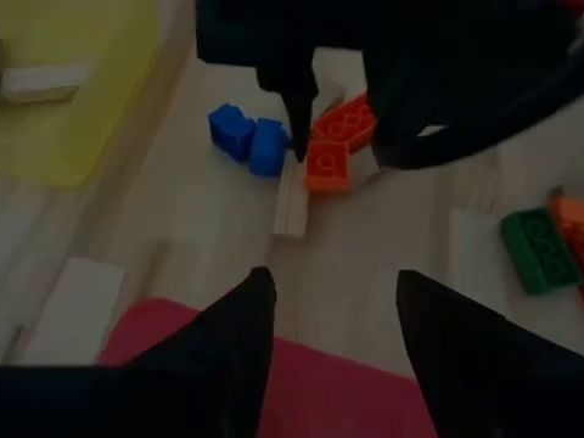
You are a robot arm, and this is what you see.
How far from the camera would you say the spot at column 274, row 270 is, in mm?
About 287 millimetres
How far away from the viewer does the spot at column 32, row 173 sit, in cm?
About 28.9 centimetres
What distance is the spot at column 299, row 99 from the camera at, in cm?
About 20.8 centimetres
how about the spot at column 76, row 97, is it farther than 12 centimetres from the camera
Yes
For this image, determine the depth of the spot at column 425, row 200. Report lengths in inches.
About 12.8 inches
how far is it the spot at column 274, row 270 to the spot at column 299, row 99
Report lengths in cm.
About 12.9 centimetres
